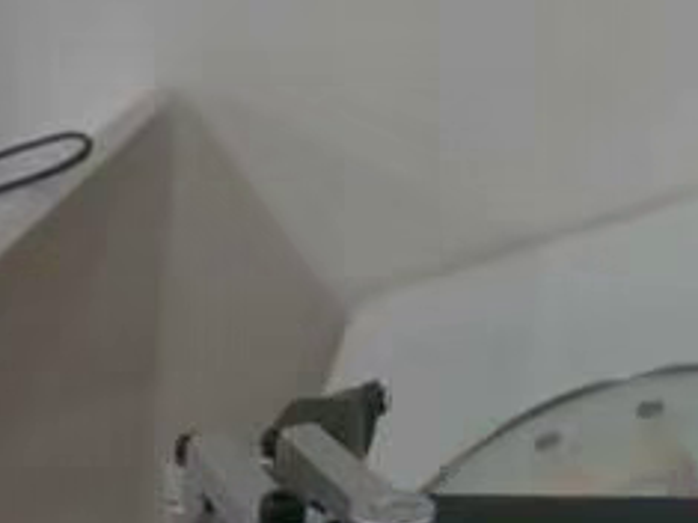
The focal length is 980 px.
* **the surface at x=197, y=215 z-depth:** 741 mm
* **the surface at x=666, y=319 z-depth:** 542 mm
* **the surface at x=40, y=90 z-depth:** 721 mm
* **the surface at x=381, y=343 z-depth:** 673 mm
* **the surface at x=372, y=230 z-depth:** 717 mm
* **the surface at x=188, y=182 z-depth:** 731 mm
